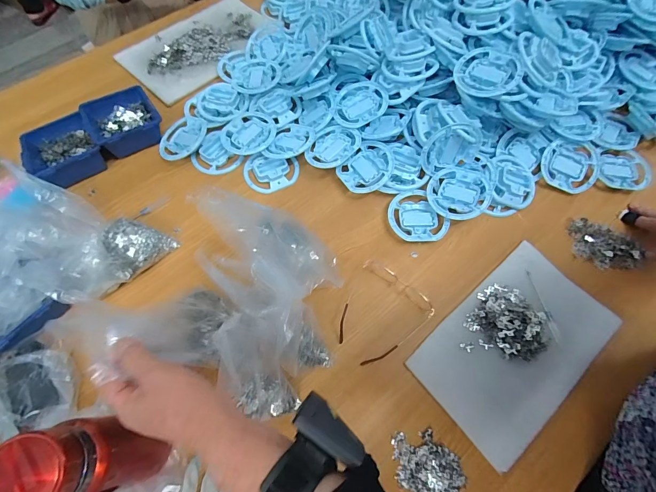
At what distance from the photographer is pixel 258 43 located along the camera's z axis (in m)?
0.760

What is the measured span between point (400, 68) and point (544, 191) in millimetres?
366

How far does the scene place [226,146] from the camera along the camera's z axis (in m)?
0.659

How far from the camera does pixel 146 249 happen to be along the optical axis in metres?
0.543

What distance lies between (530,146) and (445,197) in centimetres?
20.9

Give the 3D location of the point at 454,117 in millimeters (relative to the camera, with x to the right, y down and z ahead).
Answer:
(215, -216, 567)

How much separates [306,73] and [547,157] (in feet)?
1.636

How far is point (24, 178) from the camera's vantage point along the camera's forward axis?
0.565 m

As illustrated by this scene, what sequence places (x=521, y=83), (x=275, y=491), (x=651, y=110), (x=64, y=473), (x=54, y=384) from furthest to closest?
(x=651, y=110) > (x=521, y=83) > (x=54, y=384) > (x=64, y=473) > (x=275, y=491)

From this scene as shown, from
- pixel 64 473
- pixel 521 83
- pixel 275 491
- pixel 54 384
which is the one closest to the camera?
pixel 275 491

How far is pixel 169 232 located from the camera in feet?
2.076

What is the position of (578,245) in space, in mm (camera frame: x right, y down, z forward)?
(450, 0, 602)

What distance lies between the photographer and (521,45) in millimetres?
580

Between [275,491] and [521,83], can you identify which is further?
[521,83]

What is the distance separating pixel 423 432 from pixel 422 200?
0.379 meters

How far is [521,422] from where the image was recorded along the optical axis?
0.489m

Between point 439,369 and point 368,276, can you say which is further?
point 368,276

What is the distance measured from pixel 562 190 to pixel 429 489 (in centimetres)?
57.1

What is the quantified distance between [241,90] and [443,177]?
450mm

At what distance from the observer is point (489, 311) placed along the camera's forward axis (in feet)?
1.724

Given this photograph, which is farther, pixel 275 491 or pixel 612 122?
pixel 612 122

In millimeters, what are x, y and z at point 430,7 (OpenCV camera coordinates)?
(198, -460, 649)

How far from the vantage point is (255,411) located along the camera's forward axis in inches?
18.38
